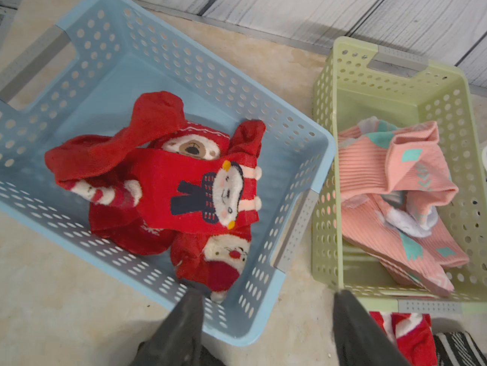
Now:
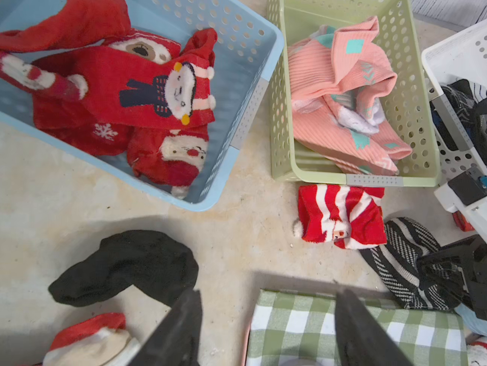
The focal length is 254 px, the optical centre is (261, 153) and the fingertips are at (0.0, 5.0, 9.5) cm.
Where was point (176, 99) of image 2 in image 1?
[223, 202]
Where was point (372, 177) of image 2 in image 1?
[427, 302]
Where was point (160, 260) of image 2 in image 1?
out of view
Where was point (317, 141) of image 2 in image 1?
[362, 241]
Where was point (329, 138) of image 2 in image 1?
[377, 241]
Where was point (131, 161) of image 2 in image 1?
[175, 263]
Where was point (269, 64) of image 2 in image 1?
[320, 173]
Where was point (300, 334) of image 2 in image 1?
out of view
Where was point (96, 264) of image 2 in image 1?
out of view
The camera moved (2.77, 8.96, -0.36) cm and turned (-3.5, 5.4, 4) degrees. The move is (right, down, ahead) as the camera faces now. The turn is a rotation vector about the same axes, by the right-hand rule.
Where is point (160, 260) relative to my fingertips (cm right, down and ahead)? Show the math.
Same point in image 1: out of view, so can't triangulate
Estimated depth ≈ 24.6 cm
Right of the camera ≈ -9.8 cm
Down from the camera ≈ 9.7 cm
Offset = (right, down, depth) − fingertips = (-9.8, 9.7, 24.6) − (0.0, 5.0, 9.5) = (-9.8, 4.7, 15.1) cm
Between the fingers? no
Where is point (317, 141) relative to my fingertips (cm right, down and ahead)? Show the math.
Same point in image 1: (362, 241)
Lens distortion: small, but non-square pixels can throw off triangulation
Estimated depth ≈ 33.5 cm
Right of the camera ≈ 7.4 cm
Down from the camera ≈ -1.4 cm
Offset = (right, down, depth) − fingertips = (7.4, -1.4, 33.5) − (0.0, 5.0, 9.5) = (7.4, -6.4, 24.0) cm
Between the fingers? no
